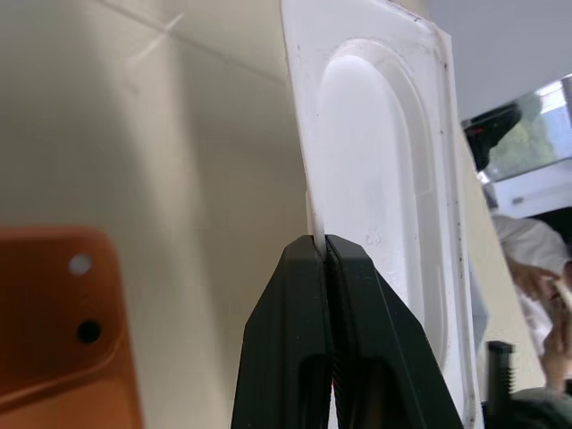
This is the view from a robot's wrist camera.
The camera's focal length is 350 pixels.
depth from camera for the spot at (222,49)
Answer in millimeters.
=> 203 mm
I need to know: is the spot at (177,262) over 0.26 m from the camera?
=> no
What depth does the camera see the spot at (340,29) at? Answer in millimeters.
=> 135 mm
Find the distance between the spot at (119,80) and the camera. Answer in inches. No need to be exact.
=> 6 in
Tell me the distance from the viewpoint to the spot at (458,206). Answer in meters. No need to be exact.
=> 0.18 m
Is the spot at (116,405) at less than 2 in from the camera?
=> no
